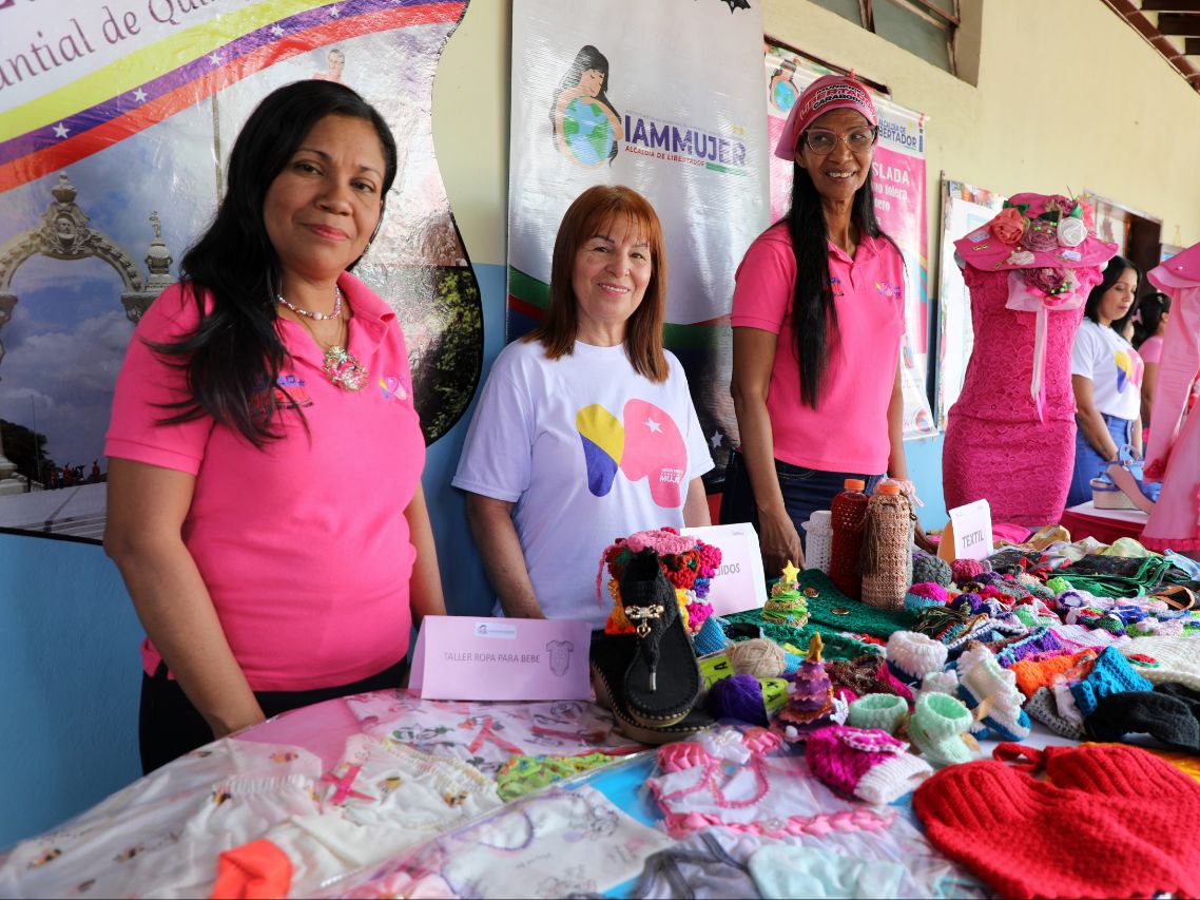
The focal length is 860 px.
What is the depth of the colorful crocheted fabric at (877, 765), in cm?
100.6
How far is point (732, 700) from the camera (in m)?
1.155
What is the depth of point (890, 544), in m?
1.638
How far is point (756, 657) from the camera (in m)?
1.256
